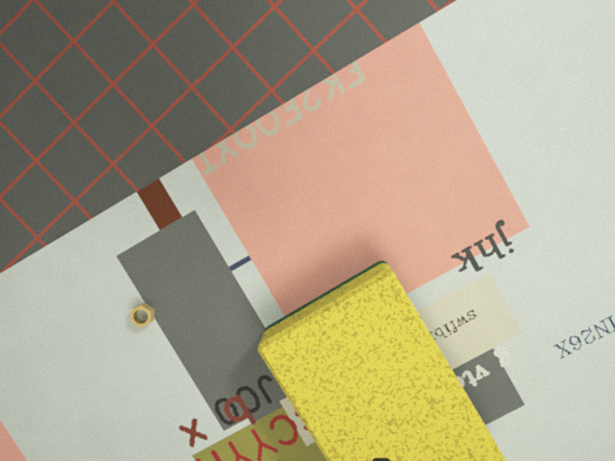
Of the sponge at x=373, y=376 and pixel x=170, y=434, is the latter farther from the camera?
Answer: Yes
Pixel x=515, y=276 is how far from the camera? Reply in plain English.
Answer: About 23.7 cm.
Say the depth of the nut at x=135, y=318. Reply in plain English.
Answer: Depth: 24.3 cm.
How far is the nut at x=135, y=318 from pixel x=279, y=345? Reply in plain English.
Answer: About 7.5 cm, straight-line.
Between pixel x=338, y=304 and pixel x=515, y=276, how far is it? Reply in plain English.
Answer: 8.8 cm
